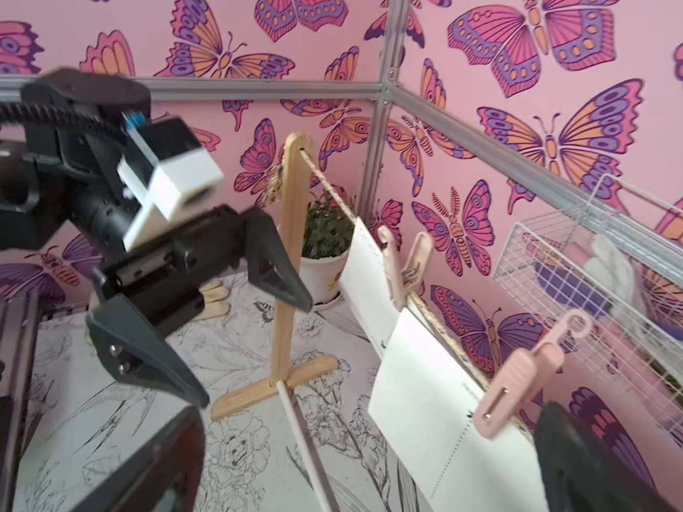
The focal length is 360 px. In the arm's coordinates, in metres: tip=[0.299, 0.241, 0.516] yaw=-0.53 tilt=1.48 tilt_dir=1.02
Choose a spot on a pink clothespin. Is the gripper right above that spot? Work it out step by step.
Pink clothespin: at (521, 377)
Spot straight below the gripper: below the image
Error right in the image: about 0.079 m
Error up in the image: about 0.055 m
Image right, in the arm's axes = (cos(yaw), sin(yaw)) = (cos(-0.53), sin(-0.53)) = (0.863, -0.506)
Image up, in the arm's axes = (-sin(yaw), cos(yaw)) = (0.506, 0.863)
Move = error right * image right + error up * image up = 0.079 * (0.863, -0.506) + 0.055 * (0.506, 0.863) = (0.096, 0.007) m
Goal = tip + move = (0.299, 0.241) + (0.096, 0.007) = (0.395, 0.248) m
Length of the move = sqrt(0.096^2 + 0.007^2) = 0.096 m
Lined up (within 0.02 m)? 0.096 >= 0.02, so no
